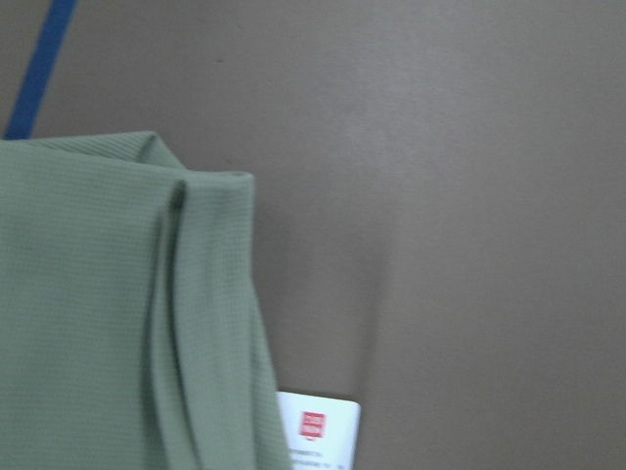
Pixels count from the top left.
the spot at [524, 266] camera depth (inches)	9.5
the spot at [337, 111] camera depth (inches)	9.1
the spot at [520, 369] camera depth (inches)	9.2
